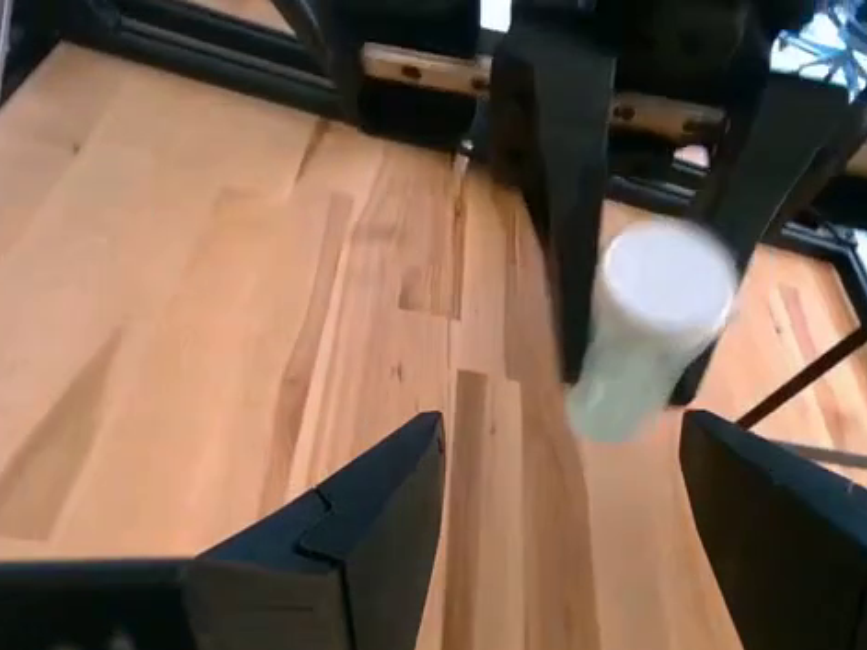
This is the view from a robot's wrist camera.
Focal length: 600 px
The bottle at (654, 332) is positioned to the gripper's right.
